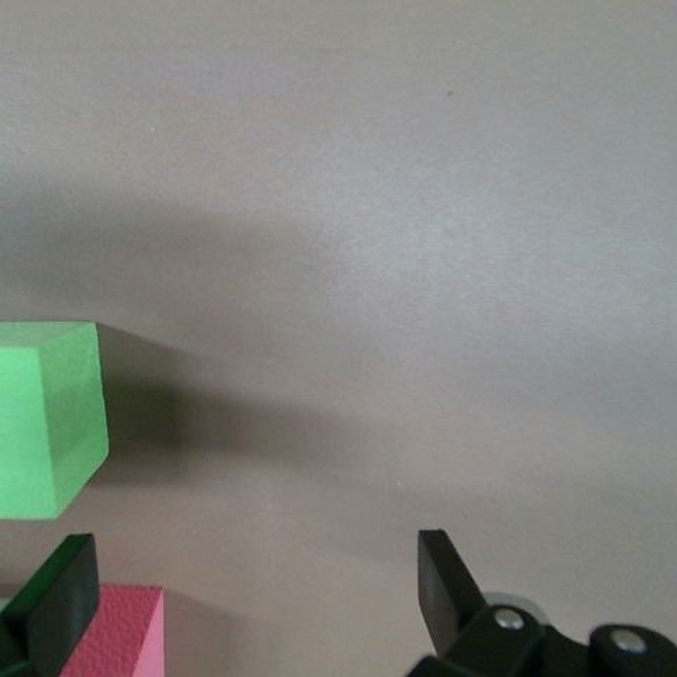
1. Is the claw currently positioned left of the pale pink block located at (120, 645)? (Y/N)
N
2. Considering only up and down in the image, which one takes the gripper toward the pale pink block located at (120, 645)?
Down
